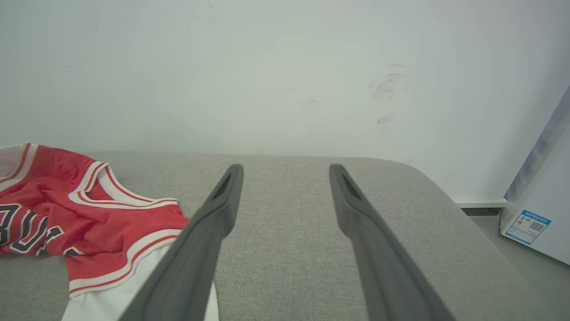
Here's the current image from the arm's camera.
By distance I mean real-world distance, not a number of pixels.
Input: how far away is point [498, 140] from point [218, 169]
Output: about 83.8 centimeters
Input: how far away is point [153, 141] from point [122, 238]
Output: about 50.0 centimeters
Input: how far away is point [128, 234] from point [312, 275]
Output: about 20.8 centimeters
